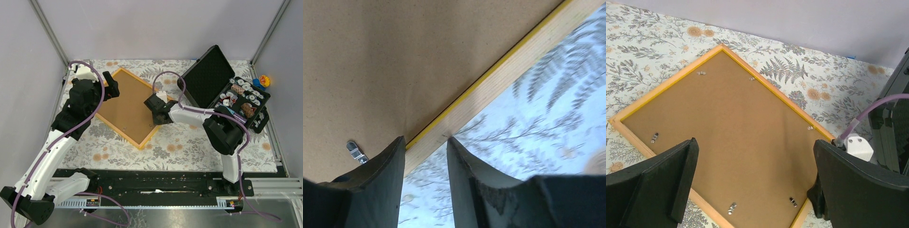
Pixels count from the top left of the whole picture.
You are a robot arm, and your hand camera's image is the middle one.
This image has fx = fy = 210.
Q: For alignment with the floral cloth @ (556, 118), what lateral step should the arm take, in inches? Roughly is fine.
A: right by 4 in
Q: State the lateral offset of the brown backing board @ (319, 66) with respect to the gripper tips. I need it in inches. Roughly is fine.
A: left by 3 in
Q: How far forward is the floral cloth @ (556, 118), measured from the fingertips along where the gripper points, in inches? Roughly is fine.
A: approximately 1 in
